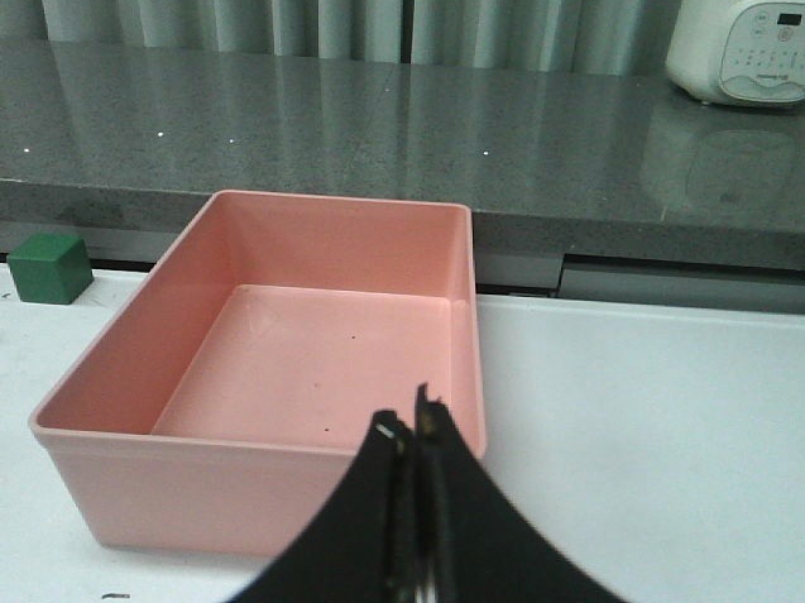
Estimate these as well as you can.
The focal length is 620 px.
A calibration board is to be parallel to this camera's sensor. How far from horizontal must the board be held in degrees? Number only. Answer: 57
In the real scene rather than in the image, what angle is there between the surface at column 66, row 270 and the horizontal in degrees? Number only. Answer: 89
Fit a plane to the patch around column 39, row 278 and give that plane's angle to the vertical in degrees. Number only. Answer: 1
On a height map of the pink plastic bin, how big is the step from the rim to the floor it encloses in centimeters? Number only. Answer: 9.8
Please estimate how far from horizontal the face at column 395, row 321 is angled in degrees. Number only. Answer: 1
